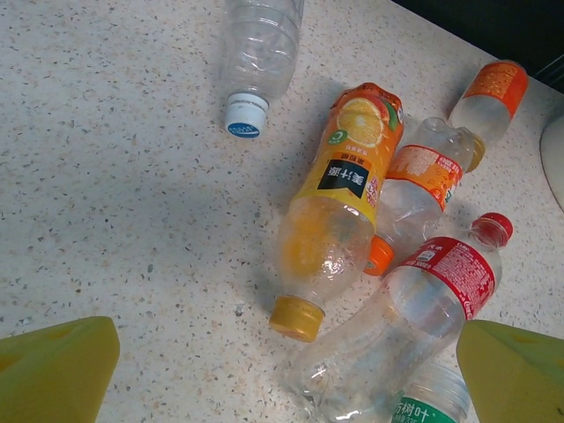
The real-world distance between the yellow cap at (299, 318) and the point at (83, 324) is approximately 13 cm.
The distance from the camera to the red-labelled bottle at (436, 285) is 23 cm.
The point at (88, 307) appears at a camera distance of 20 cm.
The yellow cap at (299, 318) sits 20 cm from the camera.
The direct distance between the point at (335, 325) and the red-labelled bottle at (436, 285) works out to 8 cm.
The estimated depth of the point at (335, 325) from the camera is 25 cm.
The range from the camera to the point at (34, 353) is 7 cm.
The z-distance from the camera to the point at (83, 324) is 8 cm.
